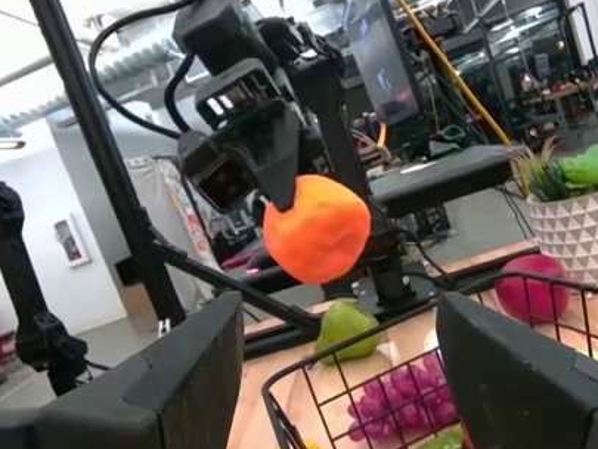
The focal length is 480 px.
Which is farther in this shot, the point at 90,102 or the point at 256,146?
the point at 90,102

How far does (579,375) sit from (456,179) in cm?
108.8

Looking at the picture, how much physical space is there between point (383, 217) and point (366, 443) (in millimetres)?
360

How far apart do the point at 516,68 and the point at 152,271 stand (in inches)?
199.60

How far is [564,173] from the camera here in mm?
569

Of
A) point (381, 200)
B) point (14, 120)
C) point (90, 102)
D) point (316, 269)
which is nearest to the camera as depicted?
point (316, 269)

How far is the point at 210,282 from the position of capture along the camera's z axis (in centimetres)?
79.9

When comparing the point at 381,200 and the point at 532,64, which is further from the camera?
the point at 532,64

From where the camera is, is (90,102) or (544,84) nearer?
(90,102)

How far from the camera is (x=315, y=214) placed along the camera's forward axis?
0.325 m

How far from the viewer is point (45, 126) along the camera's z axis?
4.470 m

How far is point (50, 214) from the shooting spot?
4.573 m

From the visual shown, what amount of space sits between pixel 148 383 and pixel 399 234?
2.298ft

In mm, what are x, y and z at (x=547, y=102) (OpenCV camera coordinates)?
(2510, -1232, 4790)

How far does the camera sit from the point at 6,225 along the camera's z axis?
2.615 feet

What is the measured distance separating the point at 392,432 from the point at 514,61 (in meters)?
5.280

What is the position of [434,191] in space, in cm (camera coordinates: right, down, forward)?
(31.4, -7.7, 110.3)

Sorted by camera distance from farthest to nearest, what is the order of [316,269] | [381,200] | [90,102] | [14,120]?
[14,120] > [381,200] > [90,102] > [316,269]

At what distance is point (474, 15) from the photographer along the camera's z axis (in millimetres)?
4957

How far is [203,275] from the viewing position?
79.5 centimetres

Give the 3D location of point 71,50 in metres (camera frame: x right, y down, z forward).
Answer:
(-0.352, -0.268, 0.738)

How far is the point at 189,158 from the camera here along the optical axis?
40.6 cm

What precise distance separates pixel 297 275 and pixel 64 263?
4.896m
